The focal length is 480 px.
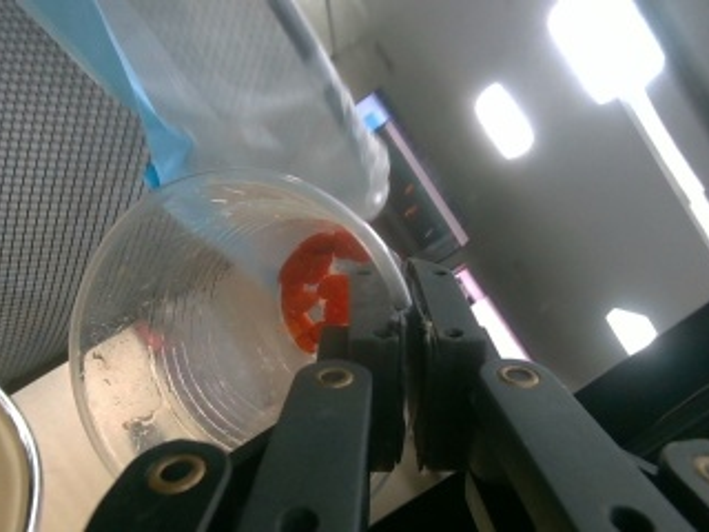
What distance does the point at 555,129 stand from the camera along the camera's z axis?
2.46 m

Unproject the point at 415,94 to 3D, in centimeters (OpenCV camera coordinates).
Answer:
(37.7, -106.7, 299.1)

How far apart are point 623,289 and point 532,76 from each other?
126.4 centimetres

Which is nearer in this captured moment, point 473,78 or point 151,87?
point 151,87

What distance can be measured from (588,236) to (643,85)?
0.84 meters

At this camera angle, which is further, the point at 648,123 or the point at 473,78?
the point at 473,78

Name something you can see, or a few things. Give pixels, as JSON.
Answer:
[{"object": "cup", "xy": [216, 333]}]

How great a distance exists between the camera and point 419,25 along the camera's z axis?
2.66m

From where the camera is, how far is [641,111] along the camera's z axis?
2.16 metres

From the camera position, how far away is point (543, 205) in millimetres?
2761

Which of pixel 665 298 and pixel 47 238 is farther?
pixel 665 298

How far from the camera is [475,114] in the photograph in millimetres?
2775

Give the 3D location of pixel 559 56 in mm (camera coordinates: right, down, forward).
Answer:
(964, -986, 2262)

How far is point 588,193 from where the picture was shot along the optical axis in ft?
8.32

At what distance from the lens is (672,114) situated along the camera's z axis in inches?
81.89

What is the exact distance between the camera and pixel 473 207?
122.58 inches

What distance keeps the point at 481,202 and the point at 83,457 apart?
2951mm

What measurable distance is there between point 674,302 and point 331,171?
2879 millimetres
